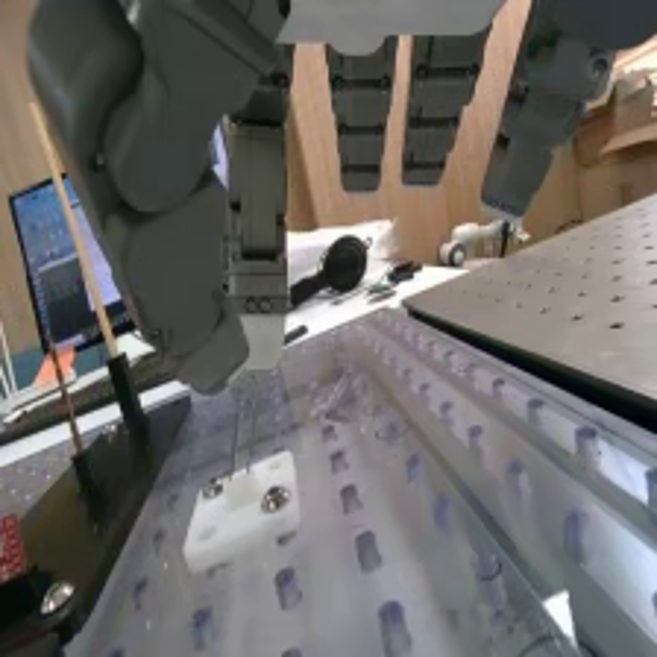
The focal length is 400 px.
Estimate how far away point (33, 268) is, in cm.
97.1
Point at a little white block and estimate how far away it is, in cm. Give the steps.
Pixel: (244, 514)
Endpoints: (184, 534), (296, 489)
Size in the image = √((296 − 184)² + (534 − 489)²) = 121 px
Actual size ≈ 4.1 cm
Depth = focal length × actual size ÷ size in the image = 400 × 4.1 ÷ 121 = 13.6 cm
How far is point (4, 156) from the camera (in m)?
2.45
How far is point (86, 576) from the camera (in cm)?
13.9
